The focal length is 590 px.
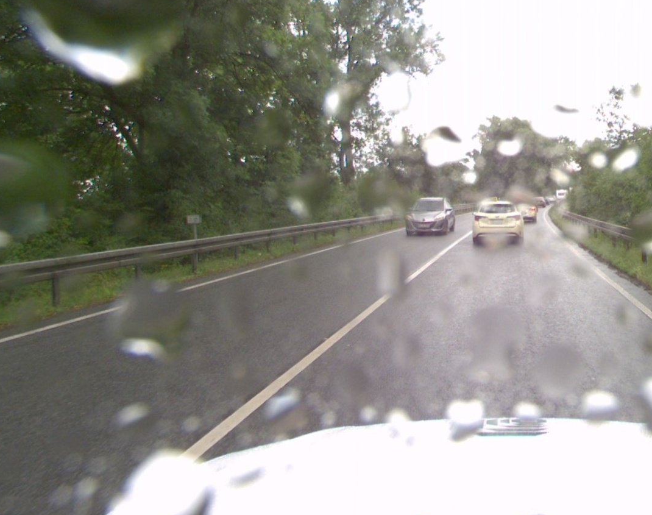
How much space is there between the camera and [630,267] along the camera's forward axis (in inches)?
442

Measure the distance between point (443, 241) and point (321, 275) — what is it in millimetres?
9838

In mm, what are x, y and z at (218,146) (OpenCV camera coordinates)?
(-2533, -2834, 16184)

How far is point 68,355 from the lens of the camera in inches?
276

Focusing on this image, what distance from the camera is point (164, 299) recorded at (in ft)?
34.9

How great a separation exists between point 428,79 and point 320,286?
4368 cm

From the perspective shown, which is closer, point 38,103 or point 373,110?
point 38,103

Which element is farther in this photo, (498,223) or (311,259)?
(498,223)

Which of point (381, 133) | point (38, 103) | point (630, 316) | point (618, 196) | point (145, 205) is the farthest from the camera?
point (381, 133)

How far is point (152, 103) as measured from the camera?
16.8 meters

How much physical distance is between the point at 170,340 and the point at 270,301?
244 cm

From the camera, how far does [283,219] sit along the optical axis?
984 inches

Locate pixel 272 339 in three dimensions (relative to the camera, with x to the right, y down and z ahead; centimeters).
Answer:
(-52, 90, 732)

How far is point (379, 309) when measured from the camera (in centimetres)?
863

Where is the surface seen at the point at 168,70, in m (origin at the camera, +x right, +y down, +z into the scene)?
(-4.09, -5.12, 17.61)

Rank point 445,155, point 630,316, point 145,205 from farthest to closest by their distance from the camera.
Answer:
point 445,155, point 145,205, point 630,316

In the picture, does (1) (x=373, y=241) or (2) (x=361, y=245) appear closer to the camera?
(2) (x=361, y=245)

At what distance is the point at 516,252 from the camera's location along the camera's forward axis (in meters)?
16.2

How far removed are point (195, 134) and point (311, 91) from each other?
4714mm

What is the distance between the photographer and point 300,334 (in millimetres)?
7263

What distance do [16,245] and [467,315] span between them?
9040 millimetres

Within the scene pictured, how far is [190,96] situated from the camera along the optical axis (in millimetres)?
16500

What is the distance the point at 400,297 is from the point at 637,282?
4221 millimetres
